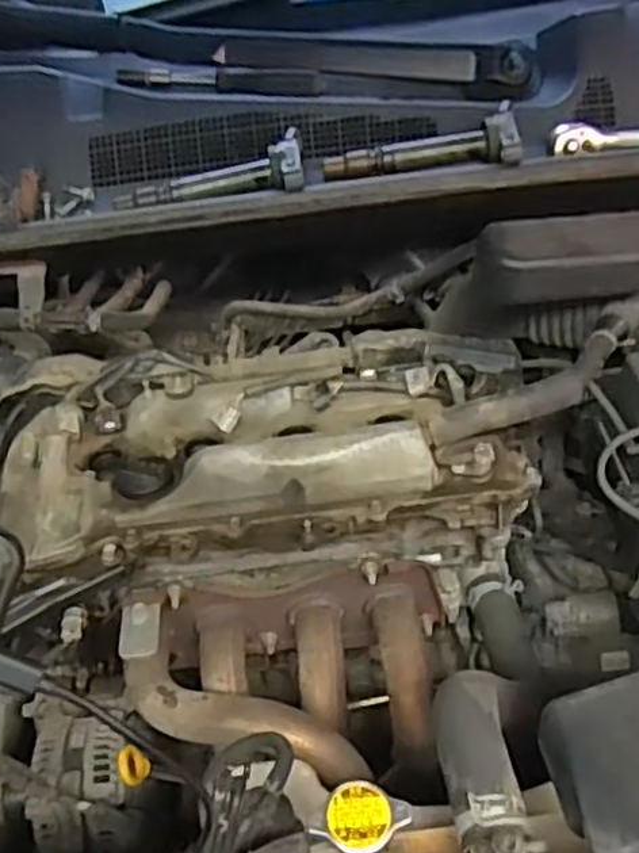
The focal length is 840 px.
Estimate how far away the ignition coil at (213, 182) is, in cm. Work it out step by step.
Endpoints: (114, 207), (298, 133)
Real size ≈ 17.2 cm
Apparent size = √((298 - 114)² + (207 - 133)²) = 198 px
Depth = focal length · real size / apparent size = 840 · 17.2 / 198 = 73.0 cm
